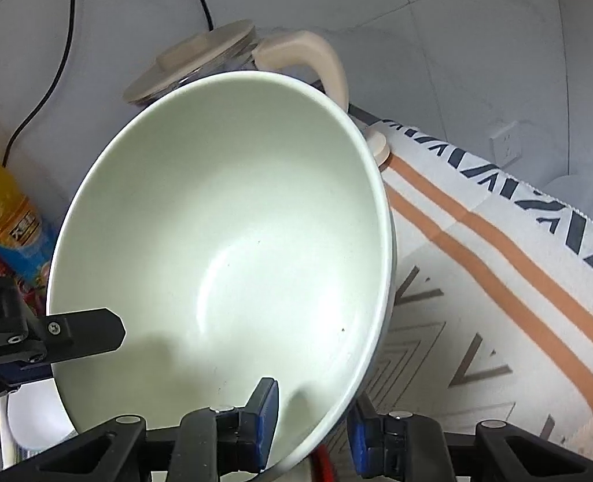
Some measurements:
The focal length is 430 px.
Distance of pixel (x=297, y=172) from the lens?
16.5cm

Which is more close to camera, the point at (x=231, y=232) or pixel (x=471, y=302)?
The point at (x=231, y=232)

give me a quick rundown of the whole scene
A pale, round, glossy dish is tilted up in front of the camera, with black gripper parts along the bottom and left edges. Behind it are a lidded vessel with a beige handle and a patterned cloth with orange stripes. There's a colourful package at the left and a light grey wall with a socket in the back.

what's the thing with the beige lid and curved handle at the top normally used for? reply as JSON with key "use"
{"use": "holding and pouring drinks or hot water"}

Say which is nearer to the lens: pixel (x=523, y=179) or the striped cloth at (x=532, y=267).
The striped cloth at (x=532, y=267)

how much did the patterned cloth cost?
Can't tell the price of the cloth from a photo.

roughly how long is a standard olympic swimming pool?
An Olympic swimming pool is 50 metres long.

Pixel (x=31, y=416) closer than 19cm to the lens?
No

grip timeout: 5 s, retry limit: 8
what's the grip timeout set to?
5 s

